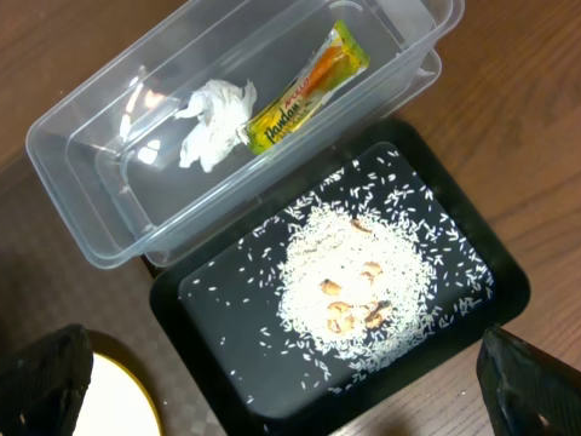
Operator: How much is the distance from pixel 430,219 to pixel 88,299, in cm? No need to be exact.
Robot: 34 cm.
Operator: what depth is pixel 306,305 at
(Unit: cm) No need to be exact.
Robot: 36 cm.
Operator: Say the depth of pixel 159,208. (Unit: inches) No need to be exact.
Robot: 15 in.
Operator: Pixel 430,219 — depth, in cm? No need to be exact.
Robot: 35 cm.
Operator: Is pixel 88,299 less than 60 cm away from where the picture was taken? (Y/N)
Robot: Y.
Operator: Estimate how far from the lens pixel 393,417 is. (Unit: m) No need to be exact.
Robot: 0.35 m.
